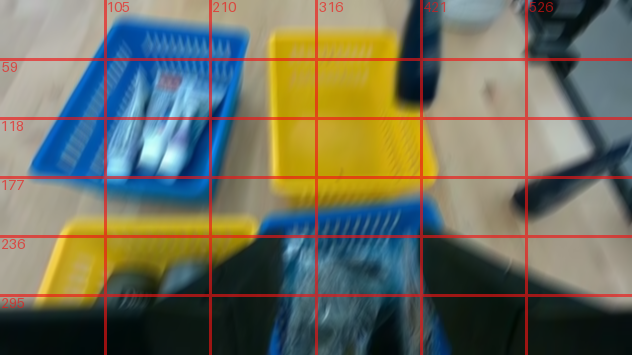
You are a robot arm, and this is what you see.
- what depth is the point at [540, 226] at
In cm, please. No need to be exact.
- ~27 centimetres
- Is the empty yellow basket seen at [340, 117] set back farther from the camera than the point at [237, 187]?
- Yes
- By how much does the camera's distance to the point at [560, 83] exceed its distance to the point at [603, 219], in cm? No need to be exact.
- ~8 centimetres
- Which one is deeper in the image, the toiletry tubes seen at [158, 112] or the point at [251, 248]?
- The toiletry tubes seen at [158, 112]
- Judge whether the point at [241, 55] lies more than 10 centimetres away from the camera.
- Yes
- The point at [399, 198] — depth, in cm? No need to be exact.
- ~28 centimetres
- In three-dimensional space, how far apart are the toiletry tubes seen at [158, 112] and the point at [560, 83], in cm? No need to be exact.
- ~42 centimetres
